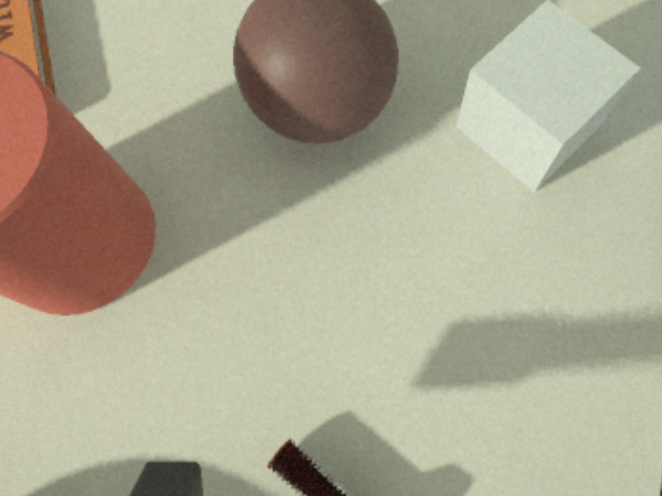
1. Depth estimate for the ball at (315, 57), please. Measure in m.
The depth is 0.132 m.
2. Depth estimate for the block at (542, 93), please. Measure in m.
The depth is 0.137 m.
3. Depth estimate for point (337, 70), please. Measure in m.
The depth is 0.133 m.
4. Depth estimate for point (508, 320), please. Measure in m.
The depth is 0.149 m.
